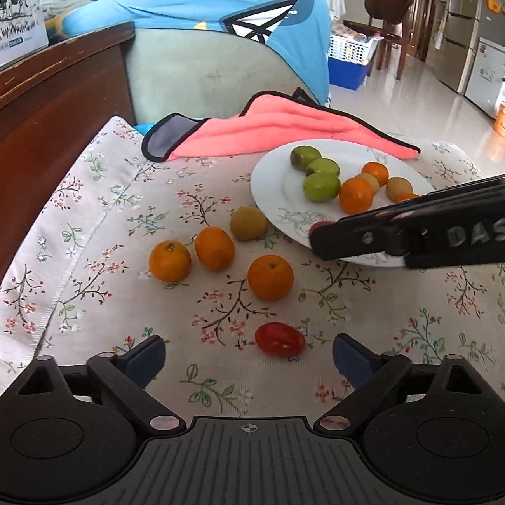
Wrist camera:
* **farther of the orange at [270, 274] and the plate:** the plate
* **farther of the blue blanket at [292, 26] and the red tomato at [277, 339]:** the blue blanket
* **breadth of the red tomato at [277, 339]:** 2cm
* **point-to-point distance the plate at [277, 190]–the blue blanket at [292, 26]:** 26cm
